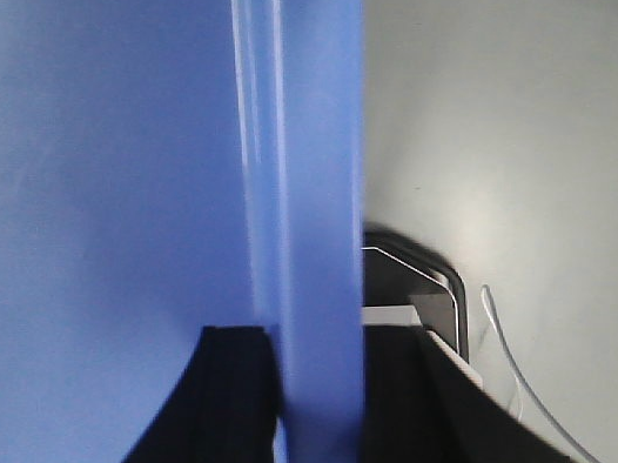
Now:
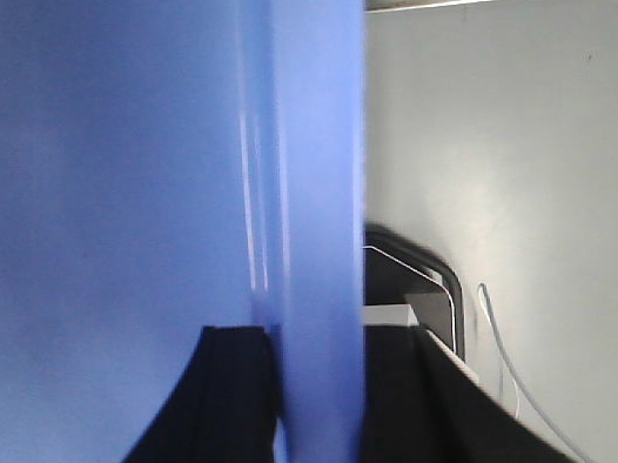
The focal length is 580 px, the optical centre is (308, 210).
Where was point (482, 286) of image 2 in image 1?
[485, 288]
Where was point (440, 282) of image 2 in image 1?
[443, 284]
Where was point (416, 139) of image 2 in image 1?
[420, 141]
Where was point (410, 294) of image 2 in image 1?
[414, 295]
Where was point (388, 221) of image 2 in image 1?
[392, 224]
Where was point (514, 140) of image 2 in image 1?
[518, 142]
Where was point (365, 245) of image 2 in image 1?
[367, 245]
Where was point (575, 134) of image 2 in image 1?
[580, 136]
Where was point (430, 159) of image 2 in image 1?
[434, 161]
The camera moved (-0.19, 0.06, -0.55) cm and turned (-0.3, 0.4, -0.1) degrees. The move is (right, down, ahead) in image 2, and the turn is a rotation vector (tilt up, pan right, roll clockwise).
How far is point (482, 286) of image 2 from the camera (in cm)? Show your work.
Match in image 1: (485, 288)
Lens distortion: small
Without the rotation = (485, 288) rotated by (0.3, -0.4, 0.1) degrees = (480, 285)
Parallax in x = 480 - 482 = -2 px, too small to triangulate
Depth by eye ≈ 98.8 cm
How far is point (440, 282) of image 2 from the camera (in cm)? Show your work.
Match in image 1: (443, 284)
Lens distortion: small
Without the rotation = (443, 284) rotated by (0.3, -0.4, 0.1) degrees = (439, 281)
Parallax in x = 439 - 440 = -1 px, too small to triangulate
Depth by eye ≈ 108.8 cm
